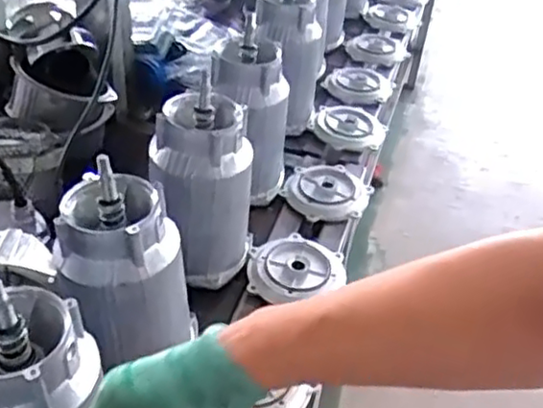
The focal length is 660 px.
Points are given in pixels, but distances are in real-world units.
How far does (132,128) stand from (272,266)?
40.4 centimetres

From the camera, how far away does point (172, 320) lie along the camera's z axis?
695 millimetres

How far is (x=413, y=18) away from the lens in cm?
156.8

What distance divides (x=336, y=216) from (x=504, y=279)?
559 millimetres

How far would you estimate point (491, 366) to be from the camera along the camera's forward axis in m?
0.410

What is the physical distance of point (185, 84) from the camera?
1.176m

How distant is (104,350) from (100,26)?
55.7cm

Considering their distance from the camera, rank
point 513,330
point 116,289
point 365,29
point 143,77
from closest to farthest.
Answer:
point 513,330, point 116,289, point 143,77, point 365,29

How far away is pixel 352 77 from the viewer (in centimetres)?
127.5

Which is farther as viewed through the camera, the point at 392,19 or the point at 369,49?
the point at 392,19

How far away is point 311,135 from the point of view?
3.647 ft

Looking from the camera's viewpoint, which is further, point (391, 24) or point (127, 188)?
point (391, 24)

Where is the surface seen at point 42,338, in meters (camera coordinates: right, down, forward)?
(-0.185, 0.109, 0.538)

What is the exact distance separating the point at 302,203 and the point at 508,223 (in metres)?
1.712

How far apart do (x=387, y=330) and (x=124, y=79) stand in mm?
834

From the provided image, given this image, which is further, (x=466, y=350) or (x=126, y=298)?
(x=126, y=298)

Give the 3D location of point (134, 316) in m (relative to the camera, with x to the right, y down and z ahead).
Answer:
(-0.130, 0.107, 0.631)

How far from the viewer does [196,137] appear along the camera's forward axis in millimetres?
736

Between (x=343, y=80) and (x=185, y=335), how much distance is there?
69.8 cm

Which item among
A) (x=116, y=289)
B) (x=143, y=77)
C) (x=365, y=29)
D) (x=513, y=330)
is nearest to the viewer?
(x=513, y=330)

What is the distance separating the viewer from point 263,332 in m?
0.412

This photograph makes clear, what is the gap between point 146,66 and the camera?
1.159 metres

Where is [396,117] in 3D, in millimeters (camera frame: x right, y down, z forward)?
(544, -374, 2854)
